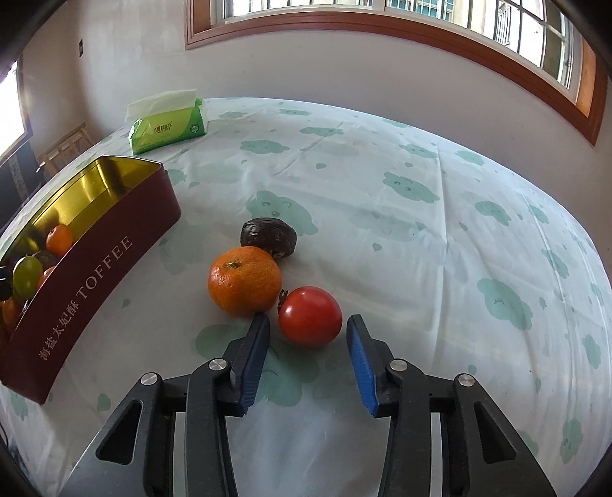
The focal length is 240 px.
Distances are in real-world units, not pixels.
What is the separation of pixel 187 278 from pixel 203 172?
0.15 metres

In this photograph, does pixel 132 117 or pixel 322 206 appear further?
pixel 132 117

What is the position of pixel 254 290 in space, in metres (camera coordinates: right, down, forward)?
(-0.026, 0.016, 0.114)

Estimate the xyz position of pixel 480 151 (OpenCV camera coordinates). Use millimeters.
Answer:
(503, -312, 491)

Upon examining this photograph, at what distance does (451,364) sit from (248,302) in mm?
124

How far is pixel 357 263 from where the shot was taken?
16.0 centimetres

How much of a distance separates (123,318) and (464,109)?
78.7cm

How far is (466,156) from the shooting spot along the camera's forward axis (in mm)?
328

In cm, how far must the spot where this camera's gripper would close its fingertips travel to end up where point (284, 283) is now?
3.2

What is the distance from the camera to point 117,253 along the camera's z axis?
0.13 metres

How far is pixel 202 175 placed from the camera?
9.16 inches

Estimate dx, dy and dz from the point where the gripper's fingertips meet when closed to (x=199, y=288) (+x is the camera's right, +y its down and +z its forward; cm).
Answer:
(-7.2, -1.8, 1.3)

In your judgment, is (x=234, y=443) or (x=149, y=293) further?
(x=149, y=293)

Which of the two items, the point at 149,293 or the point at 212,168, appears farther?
the point at 212,168

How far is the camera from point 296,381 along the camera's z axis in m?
0.11

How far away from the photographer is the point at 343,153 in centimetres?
27.2

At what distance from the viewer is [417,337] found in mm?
125

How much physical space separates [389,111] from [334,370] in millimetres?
695

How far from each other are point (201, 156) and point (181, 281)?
198mm

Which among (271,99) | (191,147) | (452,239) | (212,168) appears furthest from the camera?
(271,99)

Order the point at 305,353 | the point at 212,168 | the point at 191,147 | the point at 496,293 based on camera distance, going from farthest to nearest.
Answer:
the point at 191,147, the point at 212,168, the point at 496,293, the point at 305,353

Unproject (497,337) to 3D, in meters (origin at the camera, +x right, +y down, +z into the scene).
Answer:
(0.136, 0.056, 0.120)

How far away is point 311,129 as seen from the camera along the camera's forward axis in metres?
0.33

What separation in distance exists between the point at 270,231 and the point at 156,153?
0.991 ft

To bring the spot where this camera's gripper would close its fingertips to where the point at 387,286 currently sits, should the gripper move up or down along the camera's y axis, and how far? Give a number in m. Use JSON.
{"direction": "up", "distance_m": 0.018}

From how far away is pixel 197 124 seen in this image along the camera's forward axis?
0.982 ft

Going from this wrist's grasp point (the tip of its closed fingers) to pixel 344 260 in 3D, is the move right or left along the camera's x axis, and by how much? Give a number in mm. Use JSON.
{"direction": "right", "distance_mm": 24}
